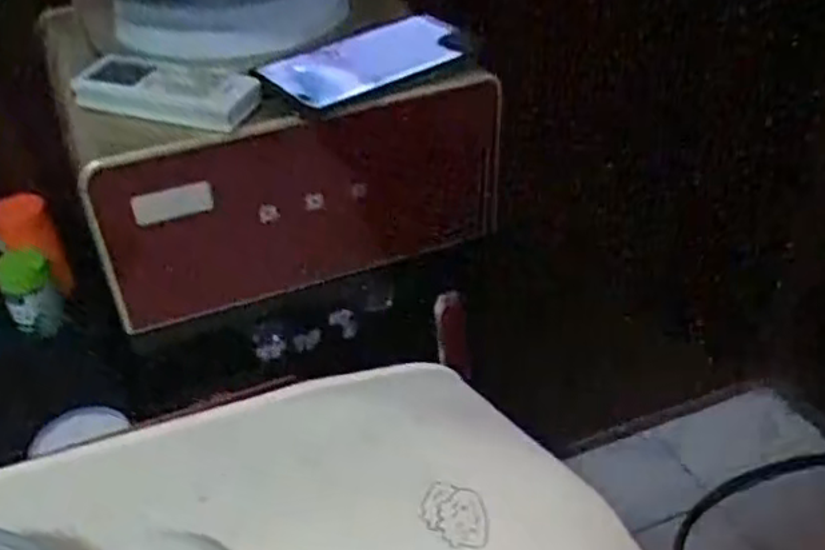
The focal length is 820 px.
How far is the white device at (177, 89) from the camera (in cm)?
52.3
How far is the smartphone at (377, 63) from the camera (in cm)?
55.3
